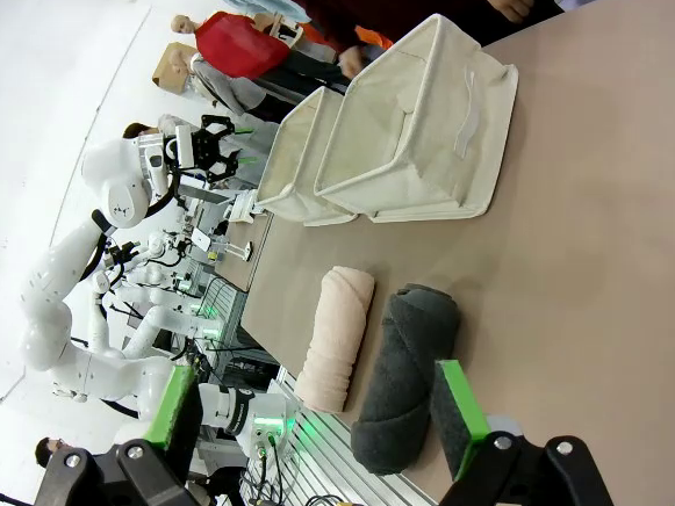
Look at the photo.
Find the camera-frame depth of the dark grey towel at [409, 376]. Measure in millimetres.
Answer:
~415 mm.
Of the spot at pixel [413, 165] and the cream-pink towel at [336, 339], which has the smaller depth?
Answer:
The spot at pixel [413, 165].
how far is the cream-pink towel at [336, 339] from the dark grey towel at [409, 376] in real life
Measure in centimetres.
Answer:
~19.1 cm.
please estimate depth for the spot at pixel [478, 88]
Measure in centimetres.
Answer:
~47.2 cm.
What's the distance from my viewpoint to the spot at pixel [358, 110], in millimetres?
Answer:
~690 mm.
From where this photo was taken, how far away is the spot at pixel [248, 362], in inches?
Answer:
~92.3 in.
